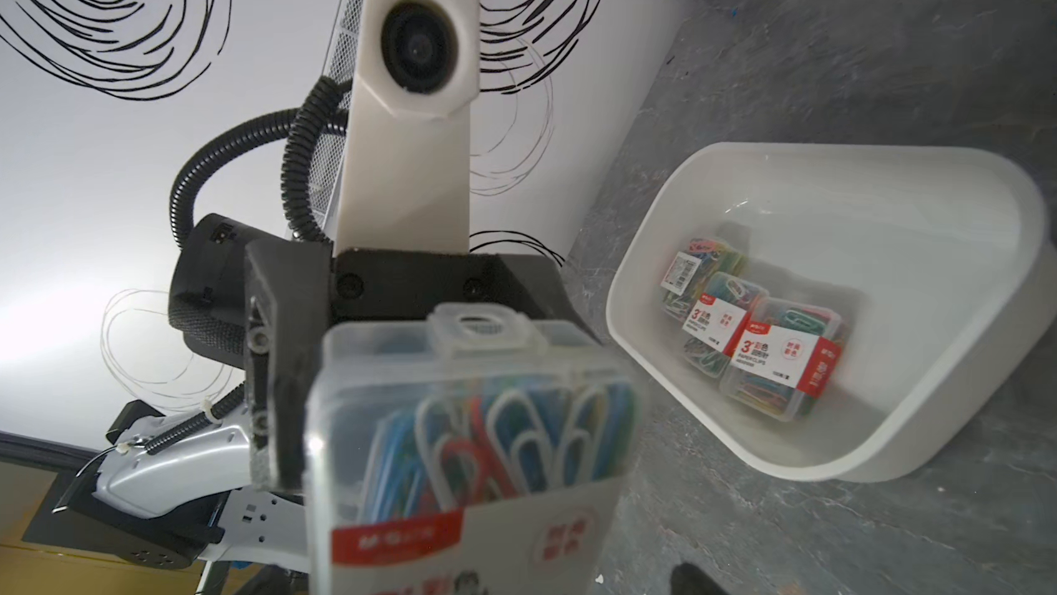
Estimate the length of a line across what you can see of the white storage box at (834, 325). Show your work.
Actual size ≈ 16.9 cm
Edge pixels: (831, 477), (839, 146)
Size in the image = √((839 - 831)² + (477 - 146)²) = 331 px
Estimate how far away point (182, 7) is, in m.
0.52
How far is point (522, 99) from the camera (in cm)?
61.9
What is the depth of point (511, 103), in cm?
61.9
